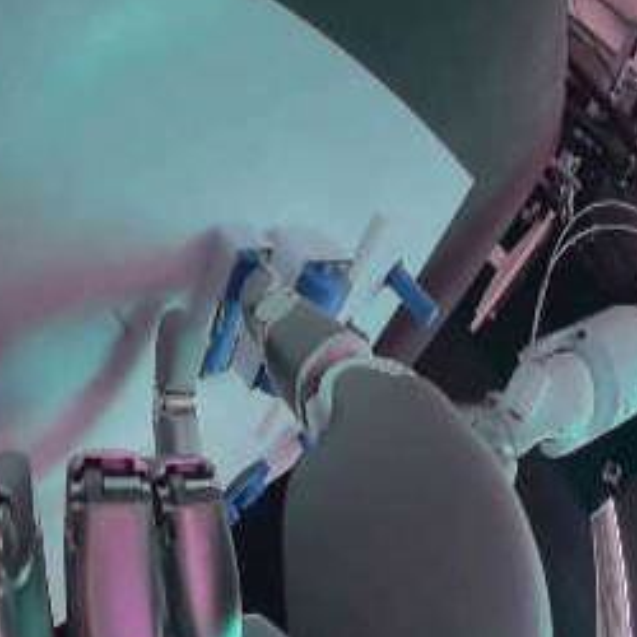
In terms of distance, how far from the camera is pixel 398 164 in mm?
203

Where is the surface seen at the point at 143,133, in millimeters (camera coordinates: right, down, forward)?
(-45, -44, 84)

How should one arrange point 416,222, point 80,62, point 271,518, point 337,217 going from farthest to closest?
point 271,518
point 416,222
point 337,217
point 80,62

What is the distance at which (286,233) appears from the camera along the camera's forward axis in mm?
161

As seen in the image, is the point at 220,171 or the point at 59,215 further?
the point at 220,171

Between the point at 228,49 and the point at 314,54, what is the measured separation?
3.7 cm

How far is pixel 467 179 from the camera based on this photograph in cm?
31.8

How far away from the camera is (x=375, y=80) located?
0.483 feet

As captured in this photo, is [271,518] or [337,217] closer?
[337,217]

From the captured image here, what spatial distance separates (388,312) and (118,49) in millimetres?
317

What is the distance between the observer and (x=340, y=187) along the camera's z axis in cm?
17.2

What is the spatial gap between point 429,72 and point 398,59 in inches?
1.33

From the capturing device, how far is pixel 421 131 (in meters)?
0.202

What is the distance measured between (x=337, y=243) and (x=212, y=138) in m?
0.106

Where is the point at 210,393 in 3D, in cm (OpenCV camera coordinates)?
(-6.2, 3.4, 18.9)

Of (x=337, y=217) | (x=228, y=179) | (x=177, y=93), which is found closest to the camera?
(x=177, y=93)

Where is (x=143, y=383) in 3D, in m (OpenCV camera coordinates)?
(-0.078, 0.021, 0.139)

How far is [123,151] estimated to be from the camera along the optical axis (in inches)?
3.23

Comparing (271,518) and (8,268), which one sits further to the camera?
(271,518)

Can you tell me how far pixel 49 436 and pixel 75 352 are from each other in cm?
3.7

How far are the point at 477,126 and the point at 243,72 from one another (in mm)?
235

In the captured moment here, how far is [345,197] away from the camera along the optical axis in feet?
0.594

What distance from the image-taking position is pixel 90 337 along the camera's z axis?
103mm
